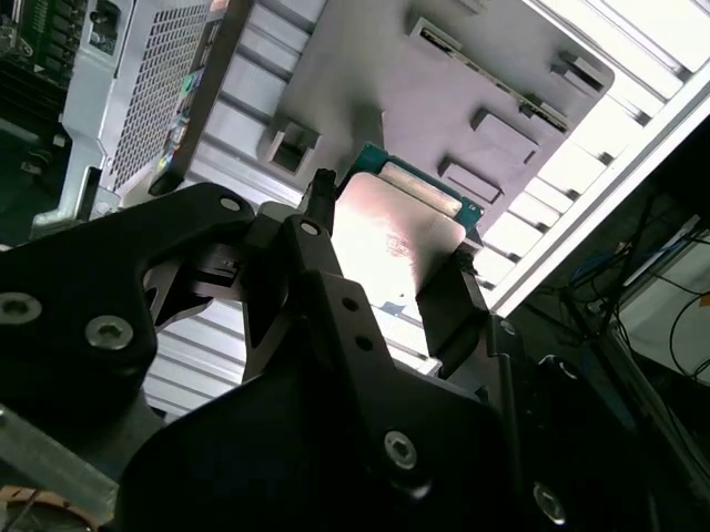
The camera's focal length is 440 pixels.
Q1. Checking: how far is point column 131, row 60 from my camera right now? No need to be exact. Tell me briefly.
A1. Relative to the camera, point column 131, row 60 sits at a depth of 20 cm.

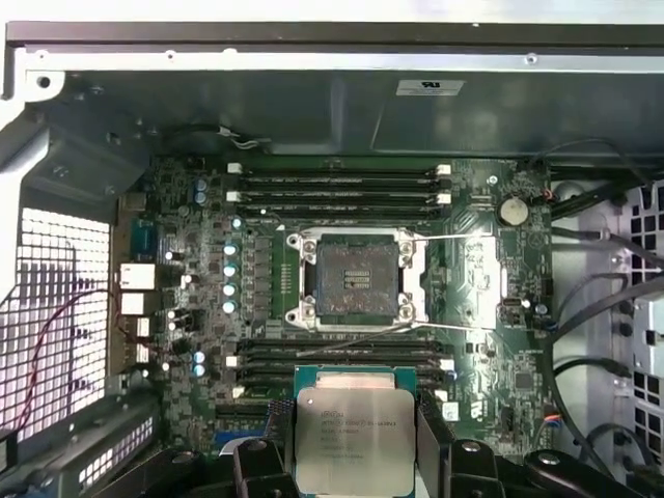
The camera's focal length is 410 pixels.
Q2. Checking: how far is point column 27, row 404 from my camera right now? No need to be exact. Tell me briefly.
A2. Relative to the camera, point column 27, row 404 sits at a depth of 19 cm.

